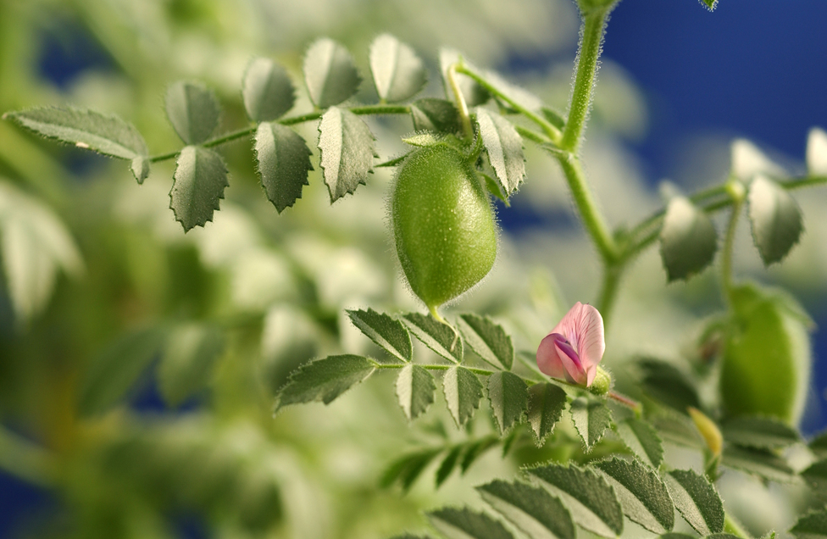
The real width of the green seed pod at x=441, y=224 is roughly 0.5 in.
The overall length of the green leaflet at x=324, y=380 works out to 0.5 in.
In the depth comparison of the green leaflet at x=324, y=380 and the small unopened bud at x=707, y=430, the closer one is the green leaflet.
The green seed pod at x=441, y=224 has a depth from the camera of 5.8 in.
